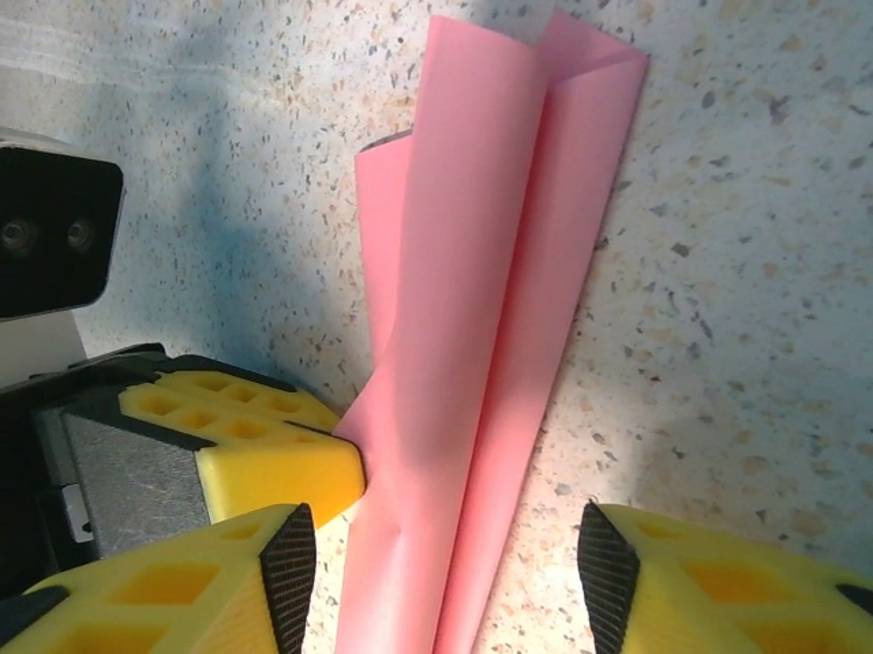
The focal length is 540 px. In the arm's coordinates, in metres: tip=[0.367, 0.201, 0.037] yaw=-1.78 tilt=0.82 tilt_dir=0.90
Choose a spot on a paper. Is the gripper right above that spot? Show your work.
Paper: pixel (471, 303)
Spot straight below the gripper: (537, 482)
Offset right in the image ≈ -0.009 m
Offset up in the image ≈ 0.038 m
Image right, in the arm's axes = (cos(yaw), sin(yaw)) = (cos(-1.78), sin(-1.78)) = (-0.208, -0.978)
Image up, in the arm's axes = (-sin(yaw), cos(yaw)) = (0.978, -0.208)
Move = offset right × image right + offset up × image up = -0.009 × (-0.208, -0.978) + 0.038 × (0.978, -0.208) = (0.039, 0.001) m
Target = tip + move = (0.367, 0.201) + (0.039, 0.001) = (0.406, 0.202) m
Distance to move = √(0.039² + 0.001²) = 0.039 m
Lined up (within 0.02 m)? 0.039 ≥ 0.02, so no
